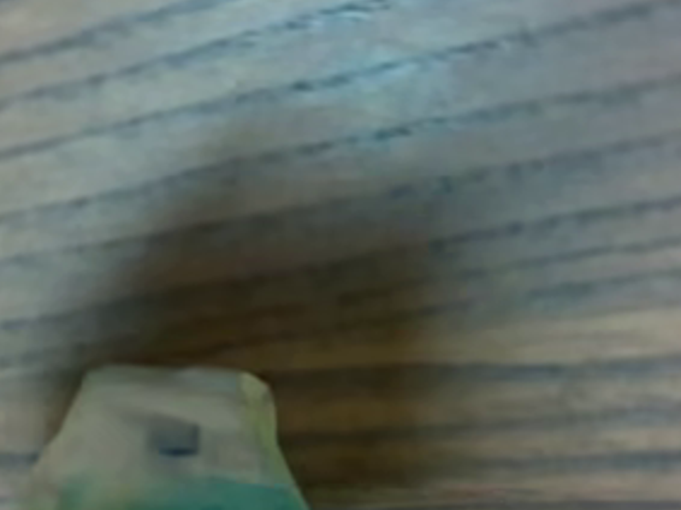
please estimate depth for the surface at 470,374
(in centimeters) 11.5 centimeters.
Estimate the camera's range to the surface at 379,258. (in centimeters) 11.4 centimeters.
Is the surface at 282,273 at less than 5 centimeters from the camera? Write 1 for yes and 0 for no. 0
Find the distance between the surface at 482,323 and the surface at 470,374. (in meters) 0.007 meters.
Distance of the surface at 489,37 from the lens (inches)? 4.5 inches.
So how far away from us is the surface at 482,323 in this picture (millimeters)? 115 millimeters.
